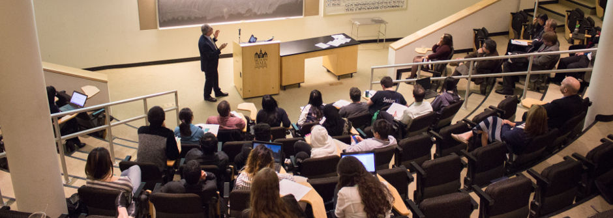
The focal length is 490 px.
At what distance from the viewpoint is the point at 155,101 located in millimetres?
8906

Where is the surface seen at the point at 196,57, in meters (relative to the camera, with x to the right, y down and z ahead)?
(-2.45, -1.15, 11.01)

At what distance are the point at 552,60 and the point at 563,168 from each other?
401cm

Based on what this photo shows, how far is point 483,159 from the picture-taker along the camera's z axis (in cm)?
499

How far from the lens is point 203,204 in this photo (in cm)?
443

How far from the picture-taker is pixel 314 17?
11.8 meters

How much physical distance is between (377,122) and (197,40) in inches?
263

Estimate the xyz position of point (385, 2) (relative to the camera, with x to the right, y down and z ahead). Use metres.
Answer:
(1.95, -2.63, 12.15)

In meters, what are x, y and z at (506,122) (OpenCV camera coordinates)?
(2.30, 0.15, 5.68)

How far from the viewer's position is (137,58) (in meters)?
10.5

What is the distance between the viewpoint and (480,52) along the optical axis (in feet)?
28.5

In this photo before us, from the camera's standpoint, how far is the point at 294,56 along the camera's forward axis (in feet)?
30.8

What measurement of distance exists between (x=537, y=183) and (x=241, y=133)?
3.47 meters

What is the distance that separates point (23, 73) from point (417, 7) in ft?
33.7

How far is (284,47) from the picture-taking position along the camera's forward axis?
981cm

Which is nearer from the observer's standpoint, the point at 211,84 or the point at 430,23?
the point at 211,84

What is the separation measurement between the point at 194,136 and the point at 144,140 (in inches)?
23.8

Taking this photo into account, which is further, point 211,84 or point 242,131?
point 211,84

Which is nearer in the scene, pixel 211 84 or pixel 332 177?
pixel 332 177

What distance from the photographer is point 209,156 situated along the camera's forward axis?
5020 mm

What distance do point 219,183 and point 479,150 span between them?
8.71 ft

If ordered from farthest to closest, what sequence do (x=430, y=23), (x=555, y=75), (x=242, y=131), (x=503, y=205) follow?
1. (x=430, y=23)
2. (x=555, y=75)
3. (x=242, y=131)
4. (x=503, y=205)

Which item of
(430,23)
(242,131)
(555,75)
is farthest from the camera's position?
(430,23)
